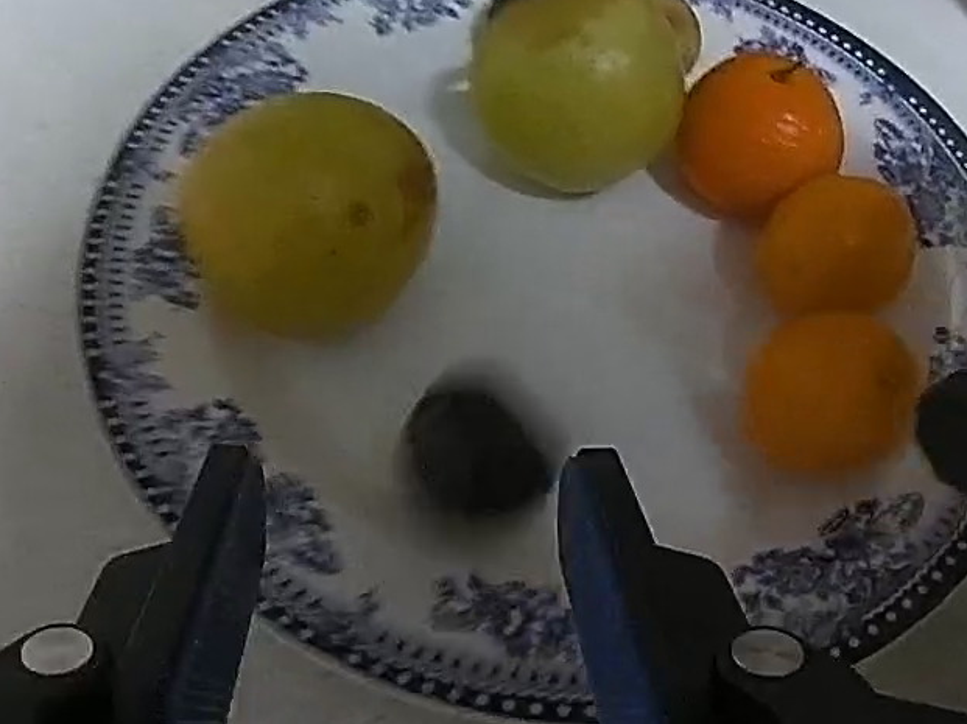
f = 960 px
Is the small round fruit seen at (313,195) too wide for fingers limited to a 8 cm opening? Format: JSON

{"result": false}

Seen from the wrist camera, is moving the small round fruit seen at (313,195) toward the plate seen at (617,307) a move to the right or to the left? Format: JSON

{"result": "right"}

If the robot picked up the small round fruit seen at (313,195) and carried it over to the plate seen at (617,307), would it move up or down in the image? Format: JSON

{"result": "down"}

